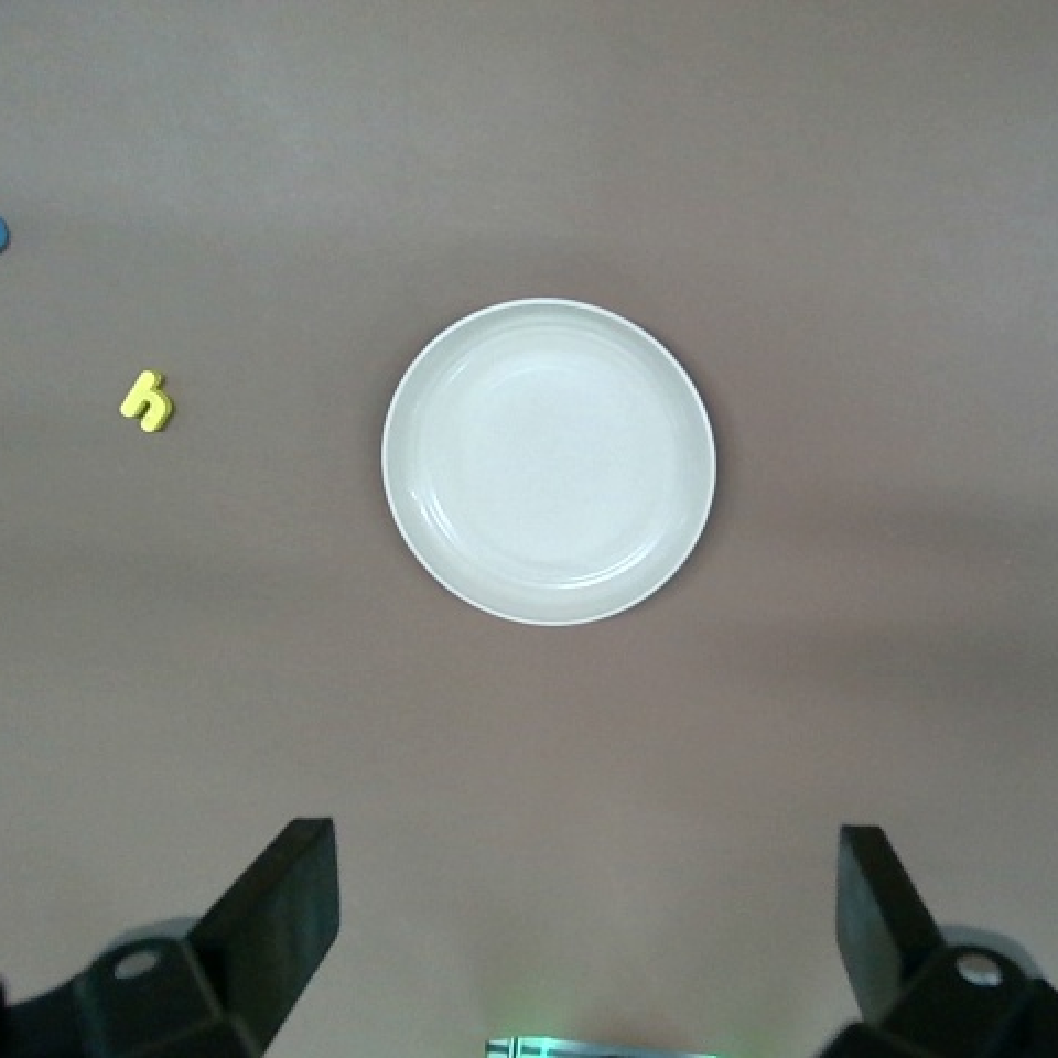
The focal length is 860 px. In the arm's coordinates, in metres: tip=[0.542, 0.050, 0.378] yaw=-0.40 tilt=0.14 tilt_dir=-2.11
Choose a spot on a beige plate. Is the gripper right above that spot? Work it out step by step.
Beige plate: at (549, 461)
Where the gripper would land: (638, 477)
Error right in the image ≈ -0.054 m
Error up in the image ≈ 0.011 m
Image right, in the arm's axes = (cos(yaw), sin(yaw)) = (cos(-0.40), sin(-0.40)) = (0.921, -0.389)
Image up, in the arm's axes = (-sin(yaw), cos(yaw)) = (0.389, 0.921)
Move = error right · image right + error up · image up = -0.054 · (0.921, -0.389) + 0.011 · (0.389, 0.921) = (-0.045, 0.031) m
Target = tip + move = (0.542, 0.050) + (-0.045, 0.031) = (0.497, 0.081) m
Length of the move = √((-0.045)² + 0.031²) = 0.055 m
Lined up (within 0.02 m)? 0.055 ≥ 0.02, so no
